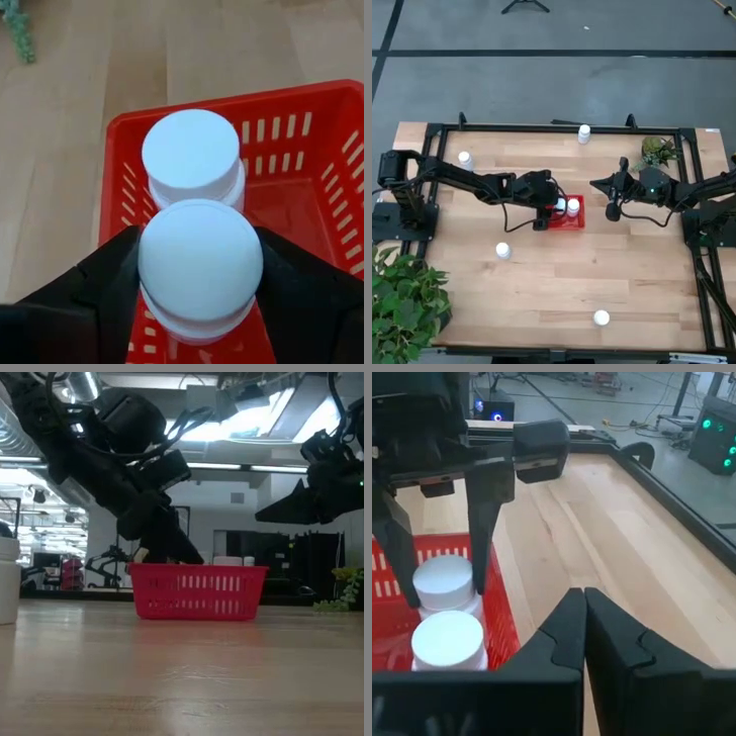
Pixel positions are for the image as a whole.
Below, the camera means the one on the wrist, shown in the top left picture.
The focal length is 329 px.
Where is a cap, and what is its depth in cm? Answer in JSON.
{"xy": [200, 254], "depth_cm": 9.2}
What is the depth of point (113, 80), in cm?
25.5
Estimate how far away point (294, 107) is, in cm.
15.3
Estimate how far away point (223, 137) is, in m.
0.127
